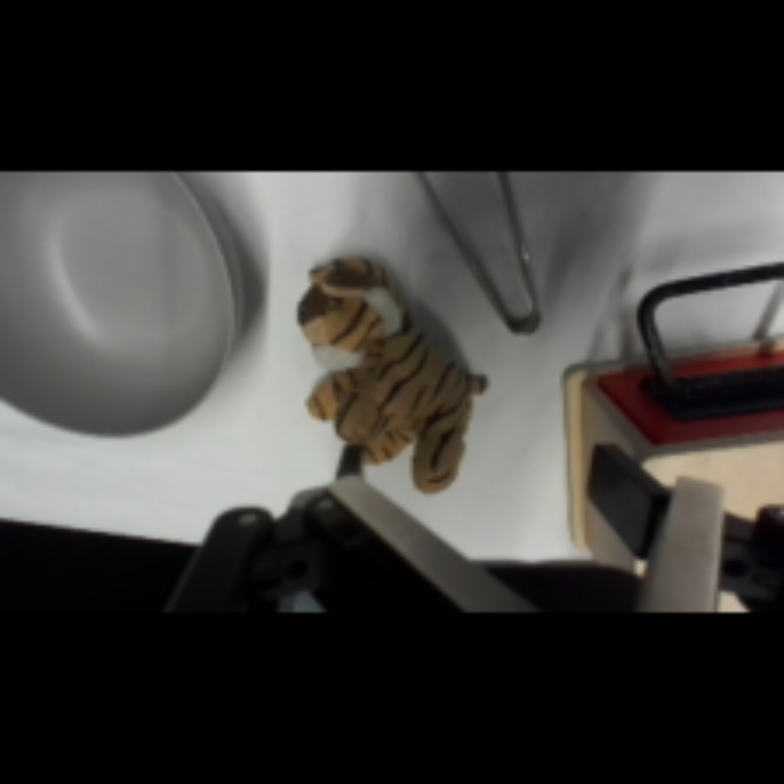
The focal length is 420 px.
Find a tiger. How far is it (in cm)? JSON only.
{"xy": [390, 390], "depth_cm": 23.4}
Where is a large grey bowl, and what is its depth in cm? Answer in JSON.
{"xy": [117, 295], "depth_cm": 27.8}
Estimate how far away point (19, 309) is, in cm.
26.0
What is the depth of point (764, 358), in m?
0.258
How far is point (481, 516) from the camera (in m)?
0.342
